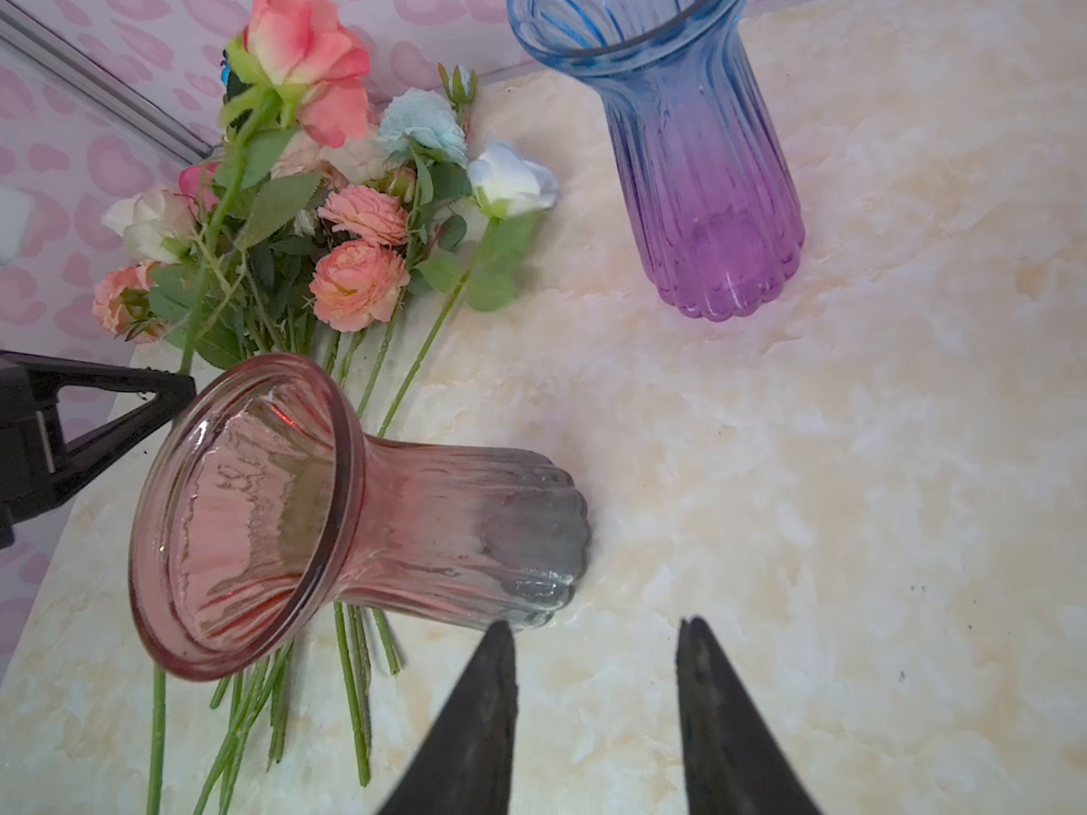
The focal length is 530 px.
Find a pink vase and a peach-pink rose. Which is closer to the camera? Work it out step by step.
Pink vase: pixel (290, 514), depth ≈ 22.2 cm
Peach-pink rose: pixel (358, 278), depth ≈ 41.5 cm
Compare the depths: 22.2 < 41.5
Closer: pink vase
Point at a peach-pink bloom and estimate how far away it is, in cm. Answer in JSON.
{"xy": [132, 278], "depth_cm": 57.9}
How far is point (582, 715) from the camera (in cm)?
31.2
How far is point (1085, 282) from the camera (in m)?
0.289
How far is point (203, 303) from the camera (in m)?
0.471
